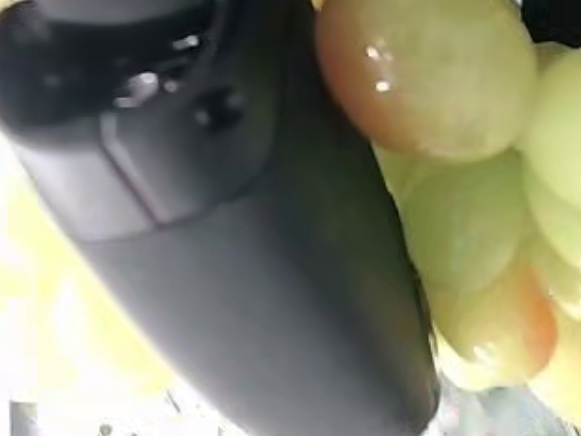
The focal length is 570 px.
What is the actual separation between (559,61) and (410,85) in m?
0.02

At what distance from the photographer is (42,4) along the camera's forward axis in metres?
0.06

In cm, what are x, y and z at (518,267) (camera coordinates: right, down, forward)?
(3.9, 0.9, 9.4)

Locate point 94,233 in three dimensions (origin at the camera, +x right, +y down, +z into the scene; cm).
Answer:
(-2.1, 0.1, 7.0)

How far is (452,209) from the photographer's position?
88 millimetres

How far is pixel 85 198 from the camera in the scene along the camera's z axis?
0.07 m

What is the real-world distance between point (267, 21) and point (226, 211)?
0.070 feet

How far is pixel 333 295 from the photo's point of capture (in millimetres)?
79

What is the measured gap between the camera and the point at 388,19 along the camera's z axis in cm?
5.8

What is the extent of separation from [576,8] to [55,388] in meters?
0.11

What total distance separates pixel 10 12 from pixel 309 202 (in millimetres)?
39

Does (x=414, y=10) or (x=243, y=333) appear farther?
(x=243, y=333)

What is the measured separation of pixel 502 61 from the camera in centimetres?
6.1

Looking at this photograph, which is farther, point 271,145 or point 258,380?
point 258,380

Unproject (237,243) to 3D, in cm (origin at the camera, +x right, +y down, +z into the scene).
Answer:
(-0.6, 0.3, 7.0)

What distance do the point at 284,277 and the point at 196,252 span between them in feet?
0.04

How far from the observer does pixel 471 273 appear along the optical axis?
3.61 inches

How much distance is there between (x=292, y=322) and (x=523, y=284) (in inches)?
1.71

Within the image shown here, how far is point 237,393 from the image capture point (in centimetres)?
8.7

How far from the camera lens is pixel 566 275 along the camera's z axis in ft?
0.30
